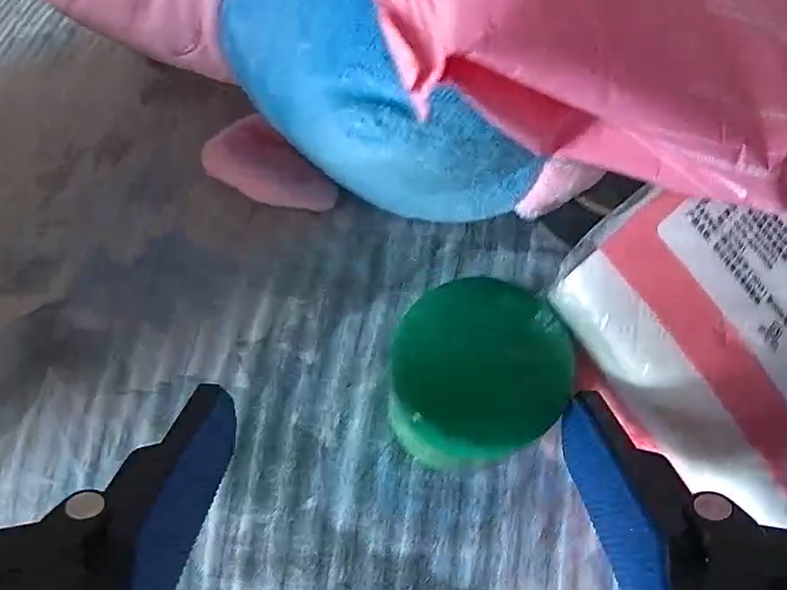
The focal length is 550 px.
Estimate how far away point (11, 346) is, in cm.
14.4
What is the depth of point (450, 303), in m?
0.12
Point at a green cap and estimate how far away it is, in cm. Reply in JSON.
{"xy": [481, 381], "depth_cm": 11.3}
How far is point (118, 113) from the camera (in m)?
0.19
